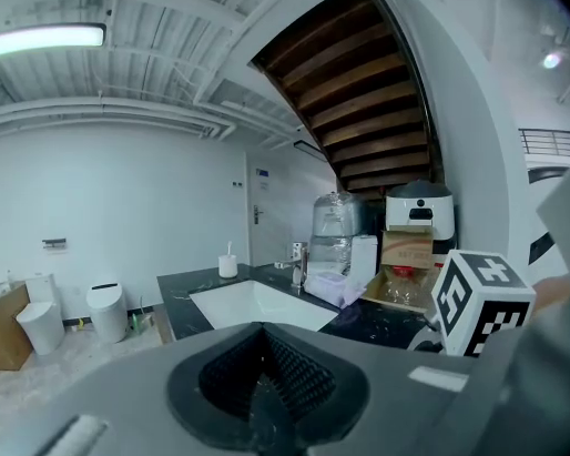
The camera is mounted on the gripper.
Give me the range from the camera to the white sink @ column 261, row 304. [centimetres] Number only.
67
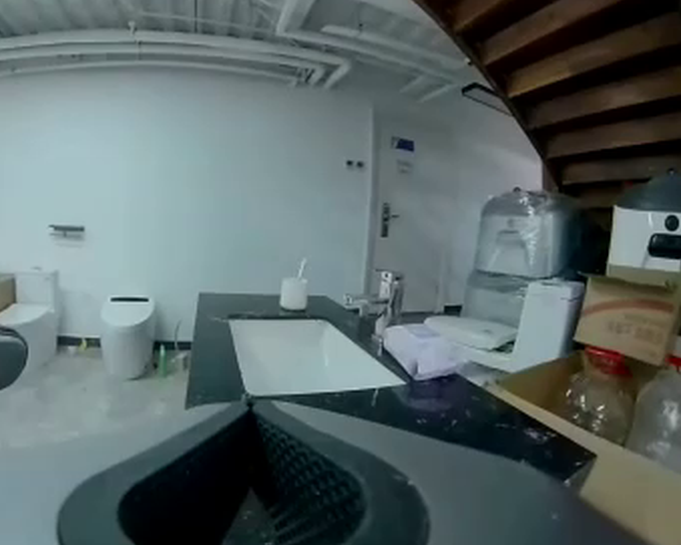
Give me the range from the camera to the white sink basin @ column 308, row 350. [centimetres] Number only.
88
